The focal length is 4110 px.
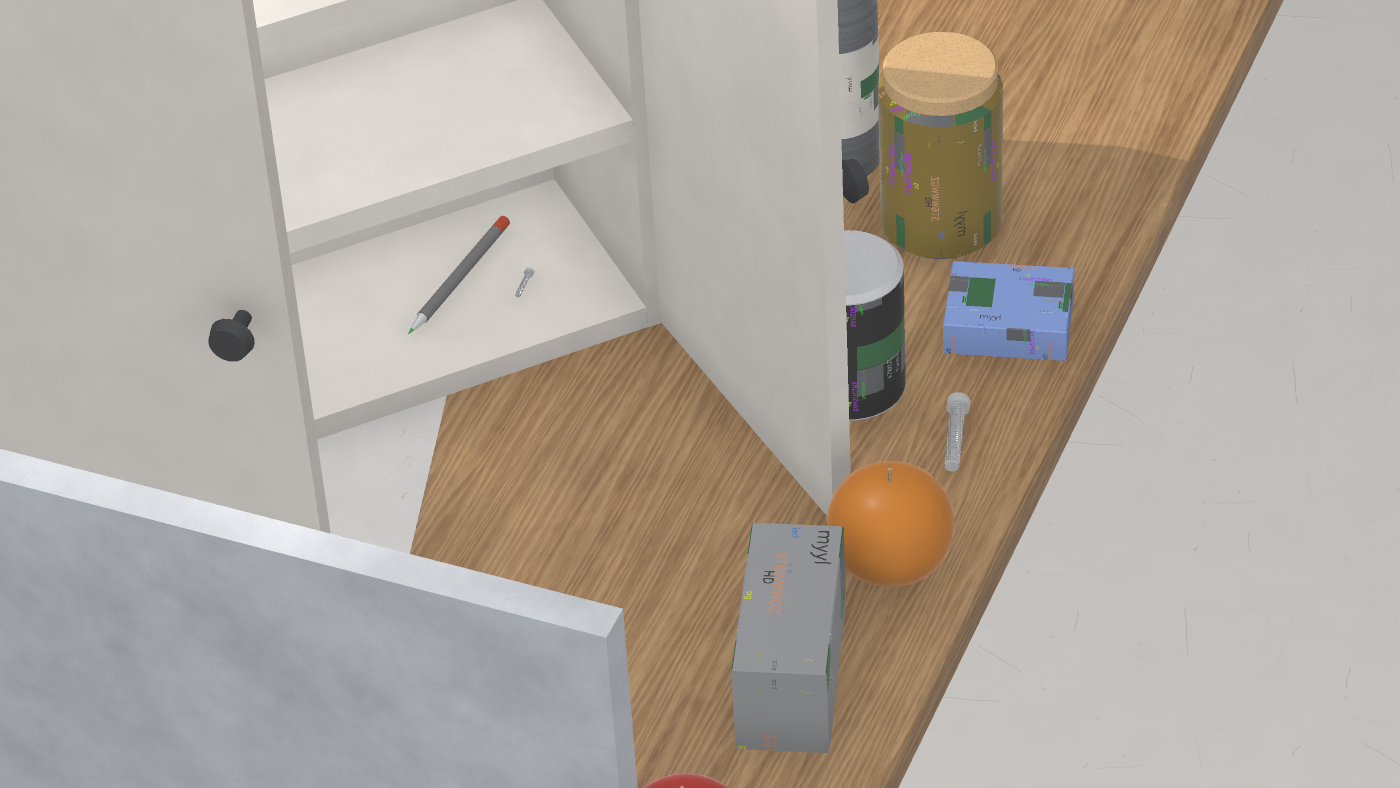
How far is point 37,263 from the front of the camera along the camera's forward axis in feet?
8.103

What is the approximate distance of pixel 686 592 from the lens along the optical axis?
2619 millimetres

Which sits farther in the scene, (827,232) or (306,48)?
(306,48)

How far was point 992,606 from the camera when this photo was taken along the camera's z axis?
3.514m

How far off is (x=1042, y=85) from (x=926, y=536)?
0.536 m

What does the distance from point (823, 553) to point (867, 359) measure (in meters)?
0.198

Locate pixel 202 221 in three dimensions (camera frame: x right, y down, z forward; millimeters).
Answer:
(-291, -101, 2407)

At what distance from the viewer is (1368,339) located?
12.291 ft

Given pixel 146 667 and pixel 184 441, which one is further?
pixel 184 441

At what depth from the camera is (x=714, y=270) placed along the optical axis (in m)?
2.681

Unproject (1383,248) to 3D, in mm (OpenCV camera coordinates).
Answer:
(638, -136, 3840)

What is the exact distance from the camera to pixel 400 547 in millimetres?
2660

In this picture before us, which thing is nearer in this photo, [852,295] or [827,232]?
[827,232]

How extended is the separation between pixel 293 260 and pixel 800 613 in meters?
0.536

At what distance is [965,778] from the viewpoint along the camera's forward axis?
336.9 centimetres

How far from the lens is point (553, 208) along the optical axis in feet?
9.454

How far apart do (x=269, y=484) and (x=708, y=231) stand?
339 mm
